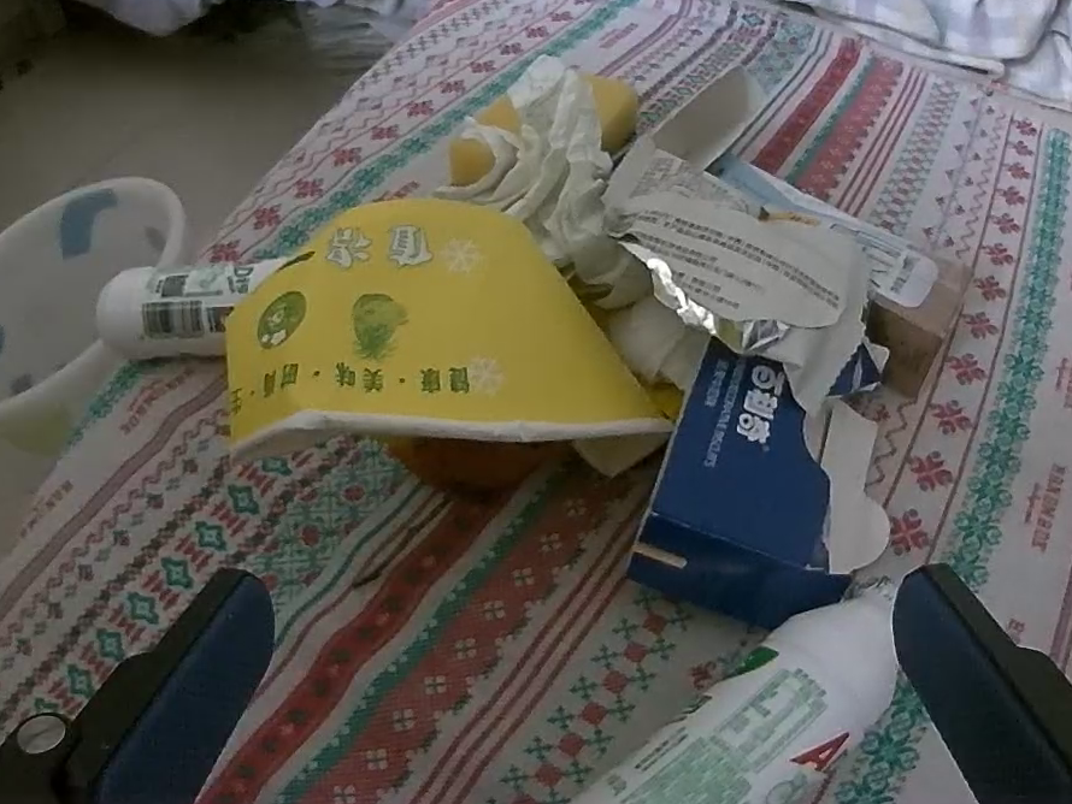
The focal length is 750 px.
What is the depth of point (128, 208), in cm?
38.6
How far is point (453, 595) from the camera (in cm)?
21.4
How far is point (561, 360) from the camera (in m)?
0.203
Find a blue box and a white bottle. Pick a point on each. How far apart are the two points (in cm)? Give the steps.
Blue box: at (734, 527), depth ~ 19.4 cm
White bottle: at (734, 767), depth ~ 15.2 cm
Offset in the image plane ~ 5.0 cm
Depth offset = 19.4 - 15.2 = 4.2 cm
Total distance = sqrt(offset in the image plane**2 + depth offset**2) = sqrt(5.0**2 + 4.2**2) = 6.5 cm
